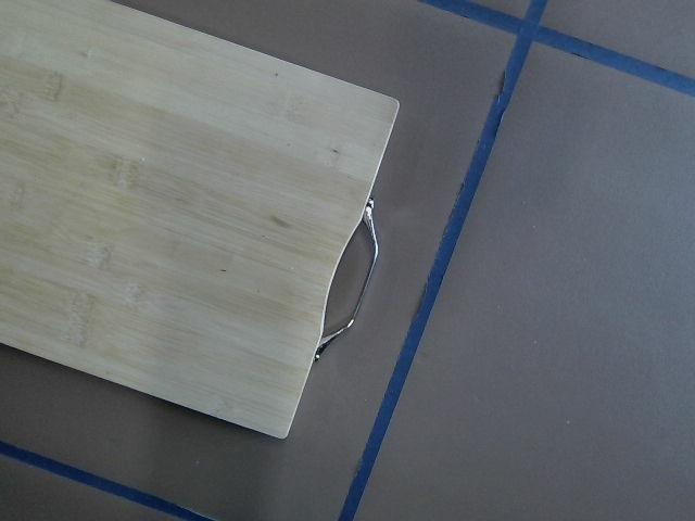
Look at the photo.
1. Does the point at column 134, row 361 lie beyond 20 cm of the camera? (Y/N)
Y.
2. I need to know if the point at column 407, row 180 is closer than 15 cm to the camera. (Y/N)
N.
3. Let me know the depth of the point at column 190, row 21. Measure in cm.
33.1
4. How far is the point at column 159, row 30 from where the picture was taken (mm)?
325
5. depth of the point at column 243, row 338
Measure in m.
0.338
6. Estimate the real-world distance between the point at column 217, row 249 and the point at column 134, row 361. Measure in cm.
9.7
